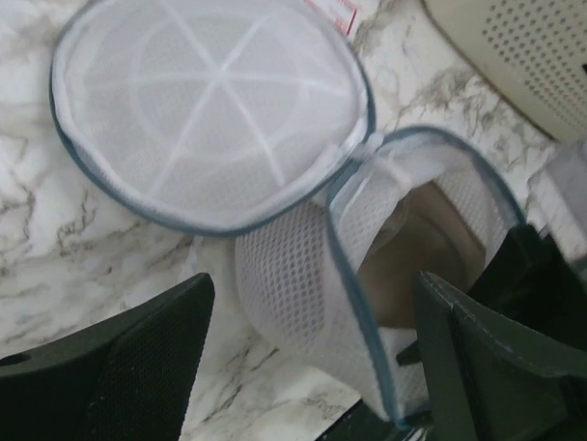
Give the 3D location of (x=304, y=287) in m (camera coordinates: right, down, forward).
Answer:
(0.006, 0.031, 0.196)

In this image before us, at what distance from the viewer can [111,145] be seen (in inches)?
8.20

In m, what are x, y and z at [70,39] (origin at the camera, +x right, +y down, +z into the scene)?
(-0.112, -0.092, 0.223)

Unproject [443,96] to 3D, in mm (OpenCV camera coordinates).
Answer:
(147, -122, 400)

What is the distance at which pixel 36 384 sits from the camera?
0.066 meters

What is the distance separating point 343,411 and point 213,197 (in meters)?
0.208

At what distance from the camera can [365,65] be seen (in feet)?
1.131

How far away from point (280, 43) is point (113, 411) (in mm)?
192

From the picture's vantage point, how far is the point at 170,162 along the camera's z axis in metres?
0.206

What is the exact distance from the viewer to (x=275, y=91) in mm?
214

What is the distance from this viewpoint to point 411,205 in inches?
10.71

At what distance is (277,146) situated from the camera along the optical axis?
205 millimetres

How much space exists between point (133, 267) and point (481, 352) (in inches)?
7.93

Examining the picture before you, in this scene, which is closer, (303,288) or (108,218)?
(303,288)

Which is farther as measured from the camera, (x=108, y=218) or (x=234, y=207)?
(x=108, y=218)

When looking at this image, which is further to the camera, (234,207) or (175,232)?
(175,232)

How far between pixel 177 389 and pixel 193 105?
0.449 ft

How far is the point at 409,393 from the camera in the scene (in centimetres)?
23.4

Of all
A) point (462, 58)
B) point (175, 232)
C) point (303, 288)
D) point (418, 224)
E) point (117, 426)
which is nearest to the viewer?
point (117, 426)

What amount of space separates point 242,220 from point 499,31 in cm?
31.9

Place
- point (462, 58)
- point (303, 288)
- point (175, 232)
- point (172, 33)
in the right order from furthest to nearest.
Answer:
point (462, 58)
point (175, 232)
point (172, 33)
point (303, 288)

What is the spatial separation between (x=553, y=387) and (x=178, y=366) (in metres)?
0.098

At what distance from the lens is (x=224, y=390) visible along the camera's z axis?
0.265 m
